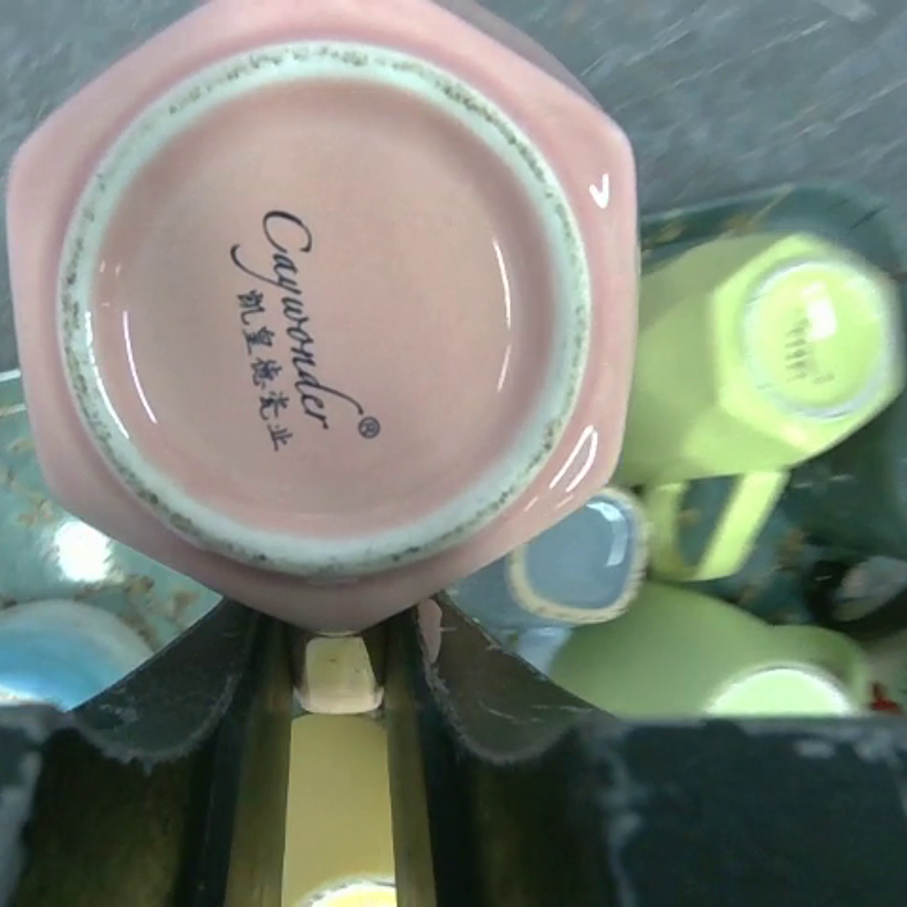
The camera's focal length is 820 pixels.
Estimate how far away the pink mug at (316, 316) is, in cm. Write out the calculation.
Physical size ≈ 5.7 cm
Endpoints: (16, 316), (633, 316)
Size in pixels = 633 − 16 = 617 px
Distance = focal length × physical size / size in pixels = 820 × 5.7 / 617 = 7.6 cm
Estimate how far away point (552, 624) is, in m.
0.248
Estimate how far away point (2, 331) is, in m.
0.308
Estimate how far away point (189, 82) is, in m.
0.068
